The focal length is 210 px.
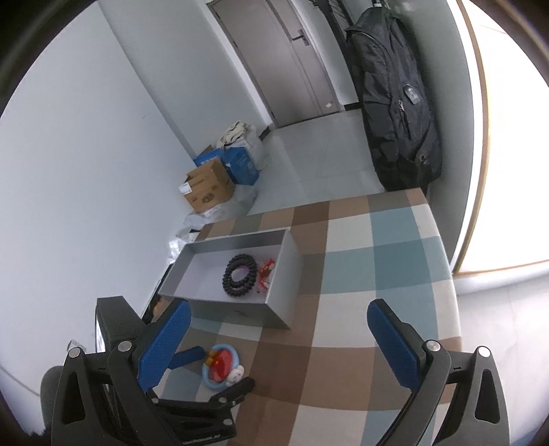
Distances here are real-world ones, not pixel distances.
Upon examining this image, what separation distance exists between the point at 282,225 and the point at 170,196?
104.3 cm

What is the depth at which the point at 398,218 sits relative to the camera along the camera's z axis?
25.0 cm

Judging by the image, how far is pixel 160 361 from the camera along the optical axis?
0.217 feet

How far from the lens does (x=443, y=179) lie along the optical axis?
362 millimetres

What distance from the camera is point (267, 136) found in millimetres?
2292

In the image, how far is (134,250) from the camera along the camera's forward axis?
0.902m

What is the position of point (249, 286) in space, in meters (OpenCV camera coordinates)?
(-0.037, 0.058, 0.251)

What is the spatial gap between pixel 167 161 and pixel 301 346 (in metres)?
1.289

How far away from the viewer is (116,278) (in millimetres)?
795

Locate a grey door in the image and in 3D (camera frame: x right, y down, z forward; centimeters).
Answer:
(295, 69), at (16.8, -183.1, 174.3)

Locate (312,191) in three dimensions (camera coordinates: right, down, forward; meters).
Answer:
(0.180, -0.260, 1.138)

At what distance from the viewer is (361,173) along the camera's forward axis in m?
1.071

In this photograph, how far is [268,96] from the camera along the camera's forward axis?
2078 mm

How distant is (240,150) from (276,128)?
51.62 inches

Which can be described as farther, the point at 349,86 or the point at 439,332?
the point at 349,86

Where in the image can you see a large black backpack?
[395, 103]

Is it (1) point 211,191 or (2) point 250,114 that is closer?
(1) point 211,191

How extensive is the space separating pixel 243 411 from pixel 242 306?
11.6 centimetres

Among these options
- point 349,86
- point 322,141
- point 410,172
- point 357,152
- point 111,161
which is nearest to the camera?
point 410,172
